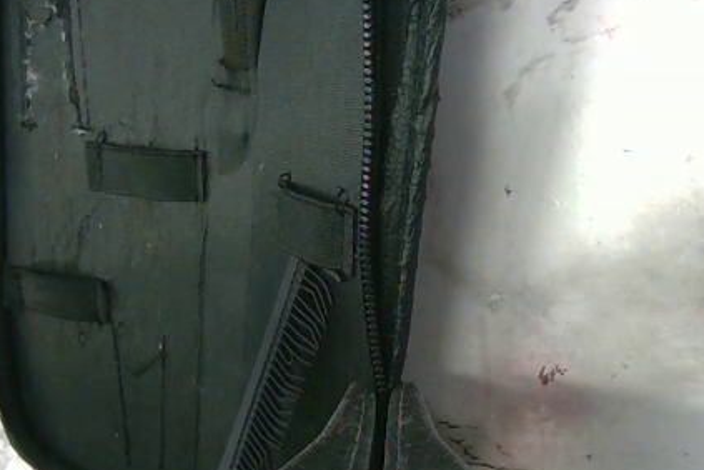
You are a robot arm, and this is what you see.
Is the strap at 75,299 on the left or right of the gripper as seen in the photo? It's left for the strap at 75,299.
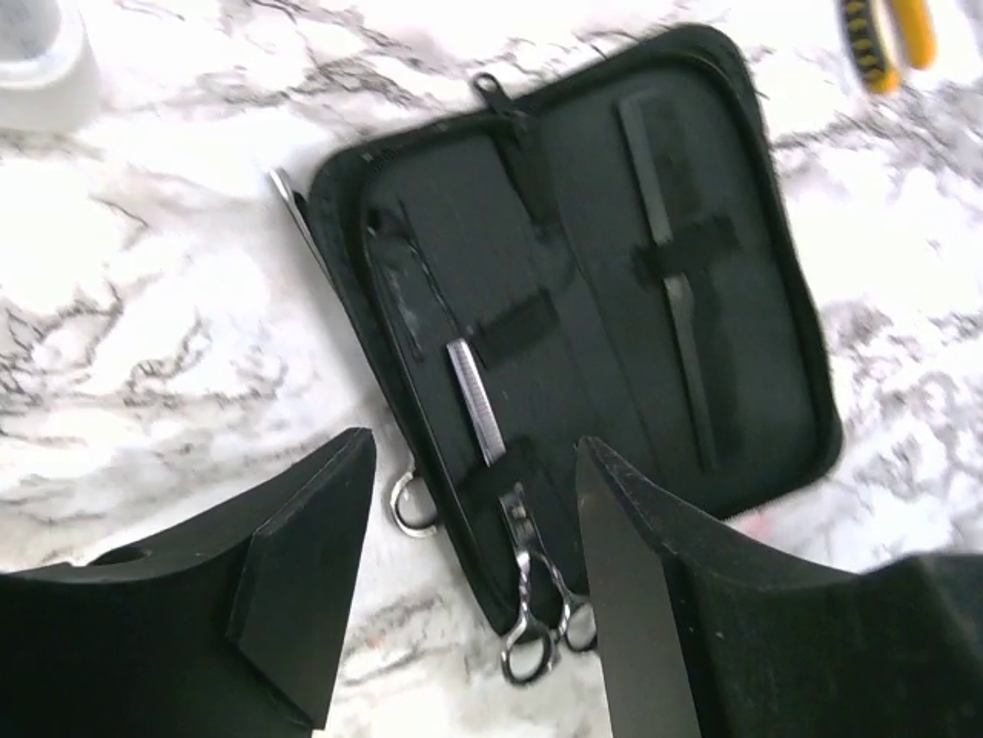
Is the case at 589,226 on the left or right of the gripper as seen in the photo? It's right for the case at 589,226.
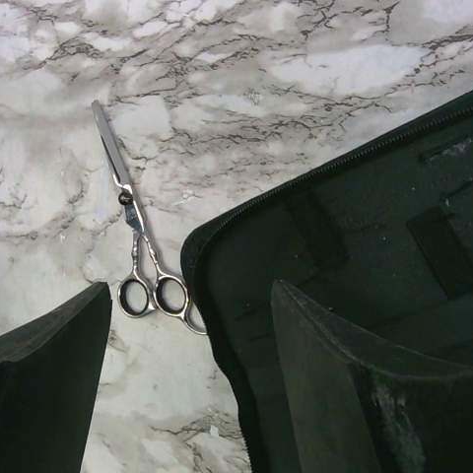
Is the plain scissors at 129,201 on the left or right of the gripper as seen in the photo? It's left for the plain scissors at 129,201.
